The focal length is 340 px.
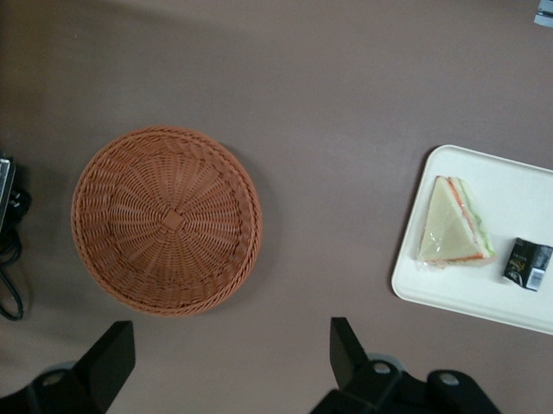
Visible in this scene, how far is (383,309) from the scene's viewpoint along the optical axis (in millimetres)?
578

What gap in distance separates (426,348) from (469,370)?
0.088 meters

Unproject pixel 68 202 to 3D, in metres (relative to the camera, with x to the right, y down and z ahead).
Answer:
(-0.355, -0.016, 0.562)

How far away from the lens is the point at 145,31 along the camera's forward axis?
0.526 meters

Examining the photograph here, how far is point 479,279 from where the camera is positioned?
56.6 cm

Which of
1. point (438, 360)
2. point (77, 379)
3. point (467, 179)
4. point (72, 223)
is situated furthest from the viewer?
point (438, 360)

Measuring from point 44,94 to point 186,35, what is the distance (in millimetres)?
250

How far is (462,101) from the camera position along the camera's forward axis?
531mm

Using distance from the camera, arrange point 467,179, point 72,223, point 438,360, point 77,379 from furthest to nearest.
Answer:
point 438,360
point 467,179
point 72,223
point 77,379

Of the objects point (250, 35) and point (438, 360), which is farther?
point (438, 360)

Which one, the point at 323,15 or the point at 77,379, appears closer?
the point at 77,379

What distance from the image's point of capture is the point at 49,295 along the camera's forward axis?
585 mm

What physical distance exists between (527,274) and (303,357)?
386 mm

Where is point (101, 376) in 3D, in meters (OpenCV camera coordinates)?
(-0.061, 0.057, 0.115)

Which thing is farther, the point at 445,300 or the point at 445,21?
the point at 445,300

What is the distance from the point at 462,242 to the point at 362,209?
0.155 m

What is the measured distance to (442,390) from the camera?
94 millimetres

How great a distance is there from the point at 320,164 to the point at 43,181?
0.464m

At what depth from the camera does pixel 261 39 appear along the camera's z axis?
524 mm

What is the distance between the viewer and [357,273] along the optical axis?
0.571 meters

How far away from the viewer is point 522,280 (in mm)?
526

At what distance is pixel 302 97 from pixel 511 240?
0.421 metres

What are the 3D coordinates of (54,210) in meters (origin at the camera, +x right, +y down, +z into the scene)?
(-0.381, -0.001, 0.565)
